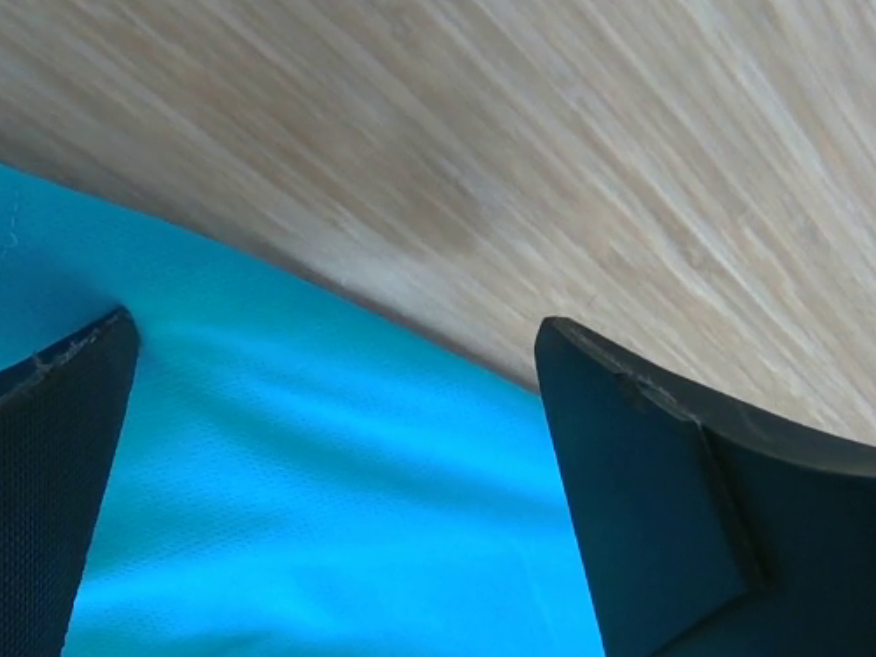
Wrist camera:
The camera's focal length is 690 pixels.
Q: Give me the range from the camera to the teal cloth located at column 317, row 519. Round it.
A: 18 cm
